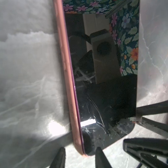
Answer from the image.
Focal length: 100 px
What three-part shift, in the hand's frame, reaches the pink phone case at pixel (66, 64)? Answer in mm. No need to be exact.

10 mm left, 71 mm up, 17 mm forward

